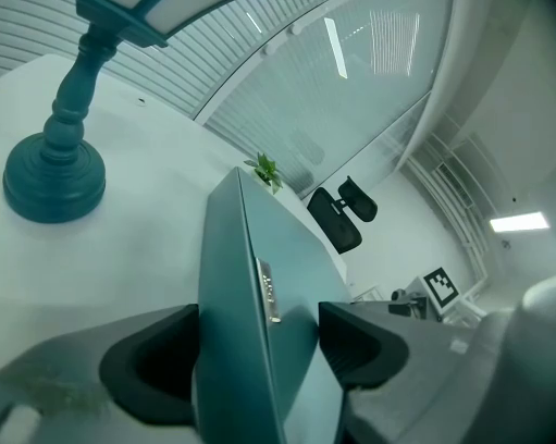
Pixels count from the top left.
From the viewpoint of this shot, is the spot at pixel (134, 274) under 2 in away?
No
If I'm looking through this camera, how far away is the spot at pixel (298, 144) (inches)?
Approx. 29.7 in
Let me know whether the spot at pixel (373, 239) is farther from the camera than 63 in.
Yes
